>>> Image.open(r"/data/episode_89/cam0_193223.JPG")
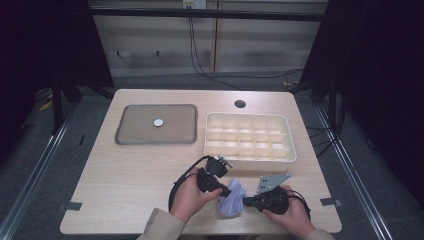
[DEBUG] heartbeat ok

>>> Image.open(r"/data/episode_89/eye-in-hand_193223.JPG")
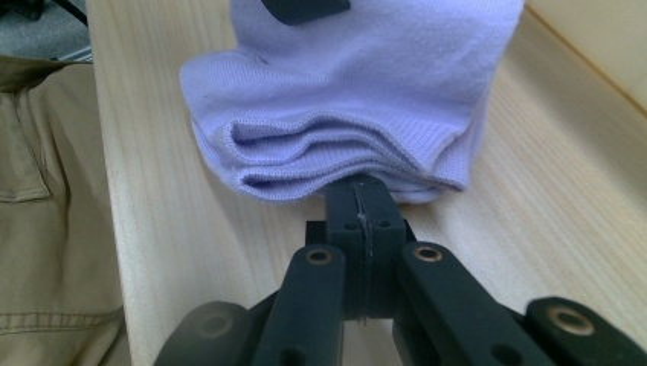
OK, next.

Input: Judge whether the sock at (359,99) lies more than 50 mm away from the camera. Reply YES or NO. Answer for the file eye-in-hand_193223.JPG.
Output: YES
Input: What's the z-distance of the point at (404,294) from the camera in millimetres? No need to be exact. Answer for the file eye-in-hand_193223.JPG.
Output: 70
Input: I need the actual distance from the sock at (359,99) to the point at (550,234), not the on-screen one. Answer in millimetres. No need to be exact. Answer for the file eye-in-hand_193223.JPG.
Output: 77
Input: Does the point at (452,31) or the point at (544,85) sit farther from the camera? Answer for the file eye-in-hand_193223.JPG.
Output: point at (544,85)
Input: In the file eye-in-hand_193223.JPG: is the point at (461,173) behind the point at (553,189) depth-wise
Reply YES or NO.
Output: NO
